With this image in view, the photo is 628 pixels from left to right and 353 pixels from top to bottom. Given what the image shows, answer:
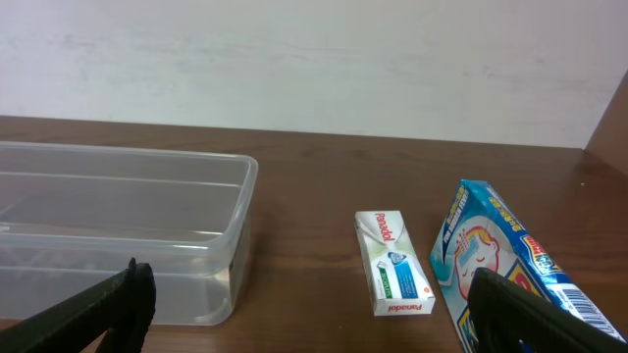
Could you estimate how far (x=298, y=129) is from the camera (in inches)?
24.26

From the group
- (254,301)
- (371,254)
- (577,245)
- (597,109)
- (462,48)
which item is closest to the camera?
(254,301)

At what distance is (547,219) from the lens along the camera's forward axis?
416mm

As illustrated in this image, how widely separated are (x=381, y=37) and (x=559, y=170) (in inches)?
14.98

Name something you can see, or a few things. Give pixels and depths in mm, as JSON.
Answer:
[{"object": "blue printed packet", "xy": [505, 260], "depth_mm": 226}, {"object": "white Panadol box", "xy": [392, 277], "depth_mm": 284}]

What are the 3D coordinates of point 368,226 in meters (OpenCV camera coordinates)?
(0.062, 0.055, 0.344)

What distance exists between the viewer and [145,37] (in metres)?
0.532

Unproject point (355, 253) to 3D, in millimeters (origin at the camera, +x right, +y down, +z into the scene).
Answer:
(48, 85, 345)

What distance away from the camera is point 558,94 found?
0.574 m

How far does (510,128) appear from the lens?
610mm

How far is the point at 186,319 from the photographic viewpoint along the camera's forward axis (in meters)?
0.257

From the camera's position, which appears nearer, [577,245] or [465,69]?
[577,245]

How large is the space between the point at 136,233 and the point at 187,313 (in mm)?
142

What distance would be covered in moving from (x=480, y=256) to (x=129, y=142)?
1.776 ft

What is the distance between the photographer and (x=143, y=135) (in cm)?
56.3

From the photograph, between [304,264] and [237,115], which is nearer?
[304,264]

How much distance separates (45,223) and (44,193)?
0.041 meters

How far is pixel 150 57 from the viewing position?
0.548 m
